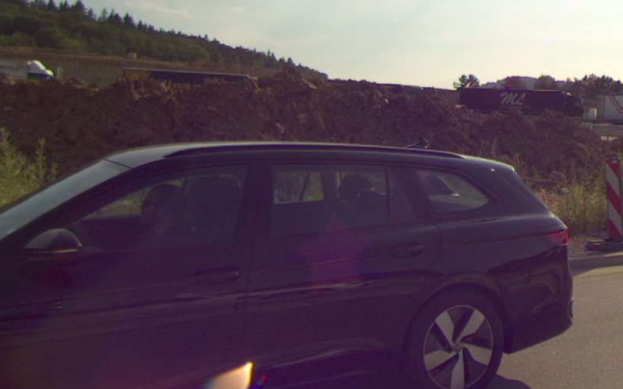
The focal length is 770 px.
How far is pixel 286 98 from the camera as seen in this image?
19031 mm

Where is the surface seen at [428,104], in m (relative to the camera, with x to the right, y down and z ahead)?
(2.91, -2.15, 18.84)

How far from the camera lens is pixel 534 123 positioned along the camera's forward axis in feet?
64.6

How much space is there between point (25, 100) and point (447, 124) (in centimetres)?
948

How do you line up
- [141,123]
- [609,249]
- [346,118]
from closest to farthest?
[609,249]
[141,123]
[346,118]

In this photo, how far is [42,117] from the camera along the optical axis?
1795 centimetres

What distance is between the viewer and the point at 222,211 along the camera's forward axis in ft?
13.2

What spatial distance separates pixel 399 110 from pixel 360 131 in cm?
138

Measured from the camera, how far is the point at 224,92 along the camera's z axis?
18.6 meters

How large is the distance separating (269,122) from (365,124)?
7.56 feet

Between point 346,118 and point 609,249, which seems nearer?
point 609,249

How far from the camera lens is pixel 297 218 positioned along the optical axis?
466cm

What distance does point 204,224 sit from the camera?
4.00 metres

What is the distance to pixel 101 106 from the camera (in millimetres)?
18054

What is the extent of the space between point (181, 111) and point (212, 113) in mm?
707

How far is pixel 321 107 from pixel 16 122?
261 inches

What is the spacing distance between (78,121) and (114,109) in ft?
2.49

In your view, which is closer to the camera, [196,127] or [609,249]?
[609,249]

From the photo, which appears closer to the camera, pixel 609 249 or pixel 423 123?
pixel 609 249

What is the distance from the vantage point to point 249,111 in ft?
60.8

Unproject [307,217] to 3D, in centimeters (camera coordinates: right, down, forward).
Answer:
(-1, 13, 462)

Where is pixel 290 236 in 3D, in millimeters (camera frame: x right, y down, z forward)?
(-95, 210, 4147)

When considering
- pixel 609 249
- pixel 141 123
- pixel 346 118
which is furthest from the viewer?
pixel 346 118
